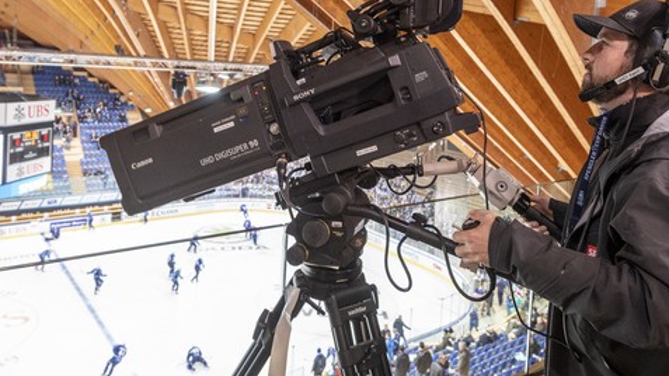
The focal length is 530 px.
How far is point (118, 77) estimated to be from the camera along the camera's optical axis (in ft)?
67.3

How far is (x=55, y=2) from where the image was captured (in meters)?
15.5

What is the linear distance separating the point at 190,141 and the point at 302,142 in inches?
13.3

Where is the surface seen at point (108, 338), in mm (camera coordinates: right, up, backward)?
(-3565, -2366, -8065)

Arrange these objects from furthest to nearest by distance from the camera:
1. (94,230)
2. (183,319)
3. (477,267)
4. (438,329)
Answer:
(94,230) > (183,319) > (438,329) > (477,267)

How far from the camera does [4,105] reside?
804 centimetres

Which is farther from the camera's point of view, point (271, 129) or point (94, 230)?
point (94, 230)

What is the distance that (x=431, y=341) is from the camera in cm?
281

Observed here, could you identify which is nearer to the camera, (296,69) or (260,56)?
(296,69)

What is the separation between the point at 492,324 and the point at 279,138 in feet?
7.08

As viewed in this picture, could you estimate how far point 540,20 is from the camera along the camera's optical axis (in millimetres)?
4967

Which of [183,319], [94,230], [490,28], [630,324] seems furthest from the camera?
[94,230]

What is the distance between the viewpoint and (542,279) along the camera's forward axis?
1.23 m

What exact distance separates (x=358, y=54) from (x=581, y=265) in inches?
28.6

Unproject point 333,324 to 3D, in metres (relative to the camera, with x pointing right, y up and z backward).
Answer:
(-0.01, -0.38, -1.50)

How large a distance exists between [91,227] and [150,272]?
16.6 feet

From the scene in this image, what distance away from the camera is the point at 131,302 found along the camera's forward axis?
896 centimetres

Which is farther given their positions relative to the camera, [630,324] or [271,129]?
[271,129]

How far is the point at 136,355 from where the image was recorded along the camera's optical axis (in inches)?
298

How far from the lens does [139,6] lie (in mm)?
12439

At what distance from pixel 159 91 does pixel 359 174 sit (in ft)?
54.6

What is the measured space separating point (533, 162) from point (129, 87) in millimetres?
15859

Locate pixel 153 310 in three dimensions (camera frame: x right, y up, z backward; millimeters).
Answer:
(-3093, -2076, -8791)
